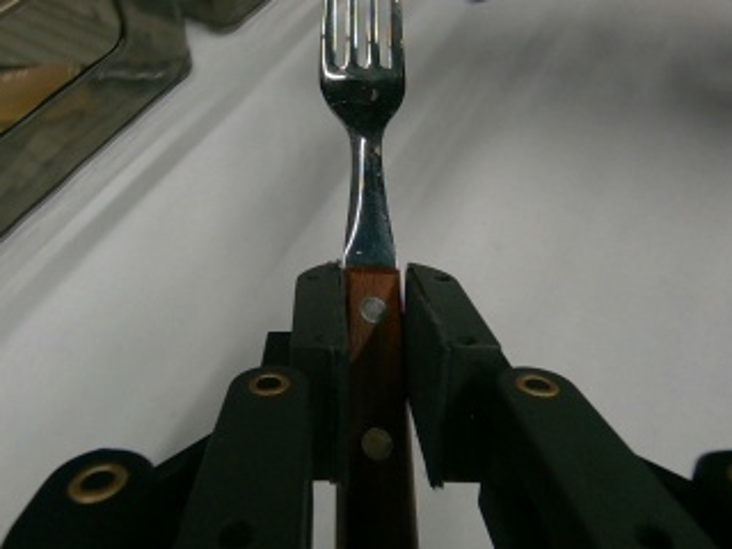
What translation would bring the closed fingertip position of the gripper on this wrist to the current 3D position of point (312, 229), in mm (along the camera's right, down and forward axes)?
(-21, -24, 65)

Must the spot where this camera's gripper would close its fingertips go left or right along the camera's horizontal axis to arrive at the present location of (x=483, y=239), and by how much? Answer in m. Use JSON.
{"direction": "right", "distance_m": 0.041}

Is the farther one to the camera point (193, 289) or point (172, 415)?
point (193, 289)

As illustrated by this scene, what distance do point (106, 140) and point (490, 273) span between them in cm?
15.5

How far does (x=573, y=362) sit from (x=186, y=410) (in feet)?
0.395

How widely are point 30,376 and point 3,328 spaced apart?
2.0cm

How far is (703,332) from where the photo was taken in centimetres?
17.2

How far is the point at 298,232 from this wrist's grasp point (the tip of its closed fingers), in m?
0.072

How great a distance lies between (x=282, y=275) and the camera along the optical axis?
0.168m

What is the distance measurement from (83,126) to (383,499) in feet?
0.551

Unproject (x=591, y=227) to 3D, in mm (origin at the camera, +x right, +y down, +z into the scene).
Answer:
(83, -17, 190)

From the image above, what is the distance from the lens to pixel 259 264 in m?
0.169

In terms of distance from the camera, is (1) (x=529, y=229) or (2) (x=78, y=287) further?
(1) (x=529, y=229)

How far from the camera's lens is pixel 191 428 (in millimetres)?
140

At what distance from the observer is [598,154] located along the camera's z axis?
0.210 meters

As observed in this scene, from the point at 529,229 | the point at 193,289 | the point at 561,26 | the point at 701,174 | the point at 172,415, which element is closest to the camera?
the point at 172,415

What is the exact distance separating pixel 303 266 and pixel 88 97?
9.9 centimetres

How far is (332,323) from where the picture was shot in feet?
0.268

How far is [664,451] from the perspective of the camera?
0.150 meters

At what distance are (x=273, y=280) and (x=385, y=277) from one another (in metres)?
0.077

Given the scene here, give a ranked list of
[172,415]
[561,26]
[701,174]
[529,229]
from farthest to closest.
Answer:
[561,26]
[701,174]
[529,229]
[172,415]

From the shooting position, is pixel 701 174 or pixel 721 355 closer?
pixel 721 355

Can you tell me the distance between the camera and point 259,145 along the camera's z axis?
19.7cm

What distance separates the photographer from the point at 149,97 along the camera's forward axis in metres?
0.199

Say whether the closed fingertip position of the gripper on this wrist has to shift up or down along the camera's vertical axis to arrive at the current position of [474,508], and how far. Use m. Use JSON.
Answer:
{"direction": "down", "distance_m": 0.055}

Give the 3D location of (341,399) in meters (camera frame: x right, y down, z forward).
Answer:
(-0.004, 0.019, 0.075)

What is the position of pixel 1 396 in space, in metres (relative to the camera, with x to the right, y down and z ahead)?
(-0.108, 0.036, 0.139)
